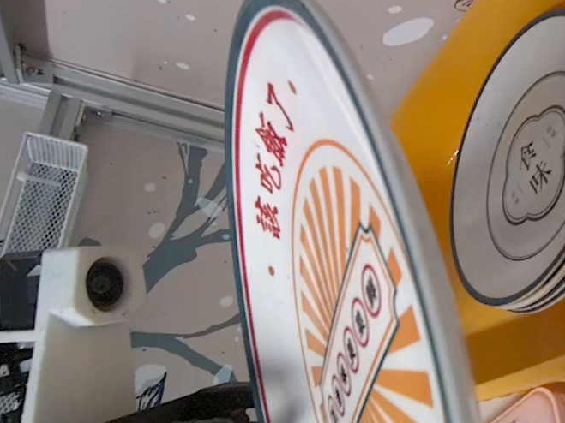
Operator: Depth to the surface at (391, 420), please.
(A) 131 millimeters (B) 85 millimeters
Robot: (A) 131 millimeters
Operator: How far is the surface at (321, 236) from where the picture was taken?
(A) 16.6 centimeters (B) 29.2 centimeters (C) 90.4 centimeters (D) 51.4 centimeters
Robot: (A) 16.6 centimeters
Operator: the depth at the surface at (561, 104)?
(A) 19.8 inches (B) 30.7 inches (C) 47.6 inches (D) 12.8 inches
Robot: (D) 12.8 inches
